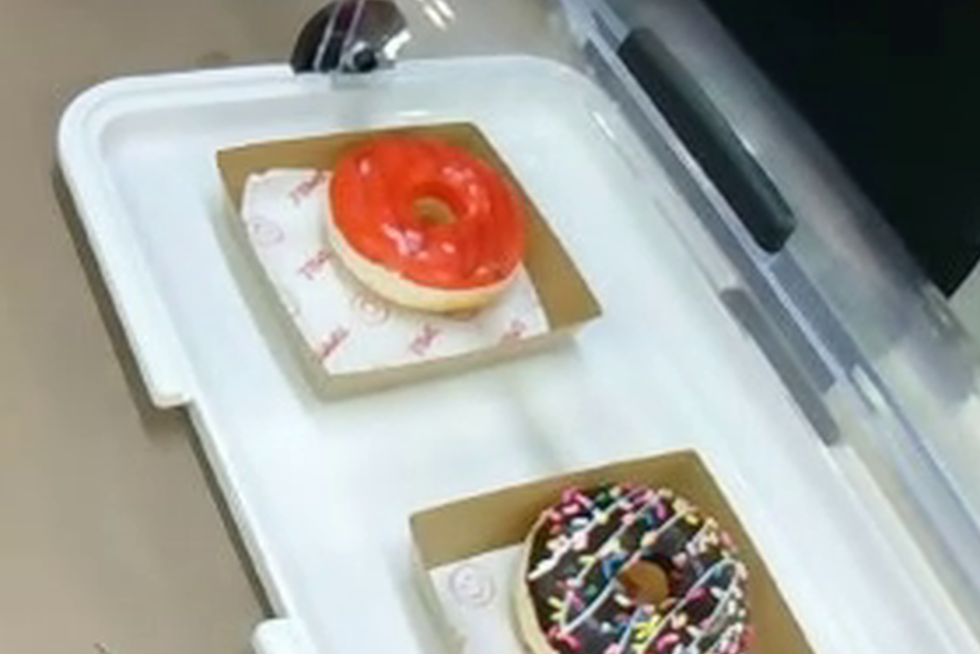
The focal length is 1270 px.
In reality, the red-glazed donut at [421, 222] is 3.5 inches wide.
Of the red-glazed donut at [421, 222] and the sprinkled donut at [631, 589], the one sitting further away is the red-glazed donut.
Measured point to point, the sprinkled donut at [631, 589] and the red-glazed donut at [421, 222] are 7.7 inches apart.
